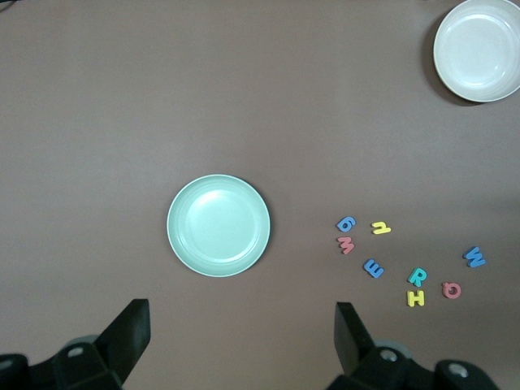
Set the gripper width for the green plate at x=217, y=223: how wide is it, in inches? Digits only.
7.8

